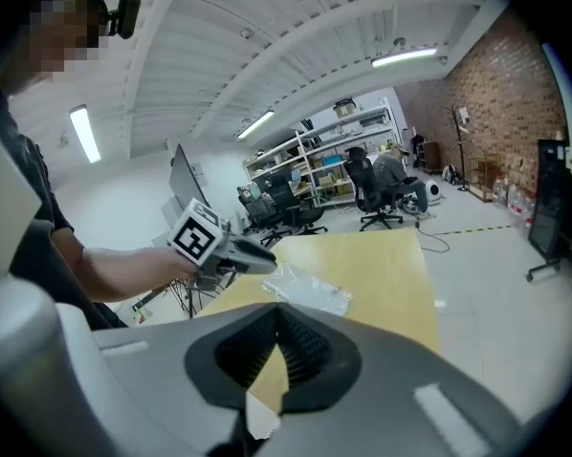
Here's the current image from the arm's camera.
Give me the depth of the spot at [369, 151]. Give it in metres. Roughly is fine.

2.51 m.

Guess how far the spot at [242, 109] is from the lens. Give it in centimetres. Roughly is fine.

264 cm.

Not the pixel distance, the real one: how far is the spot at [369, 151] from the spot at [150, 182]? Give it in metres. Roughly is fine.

4.38 m.

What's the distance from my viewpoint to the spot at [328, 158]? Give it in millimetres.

2894 mm.

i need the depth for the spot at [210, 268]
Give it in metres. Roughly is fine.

0.21 m.

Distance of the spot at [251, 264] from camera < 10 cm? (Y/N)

N.

